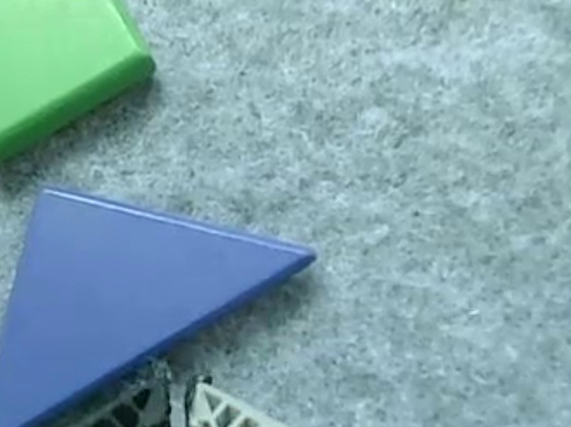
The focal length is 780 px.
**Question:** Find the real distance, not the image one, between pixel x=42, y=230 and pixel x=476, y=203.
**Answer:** Roughly 73mm.

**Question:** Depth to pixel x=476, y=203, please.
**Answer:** Roughly 137mm.

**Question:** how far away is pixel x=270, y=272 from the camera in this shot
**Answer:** Roughly 125mm.

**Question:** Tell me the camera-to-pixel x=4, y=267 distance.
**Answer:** Roughly 135mm.

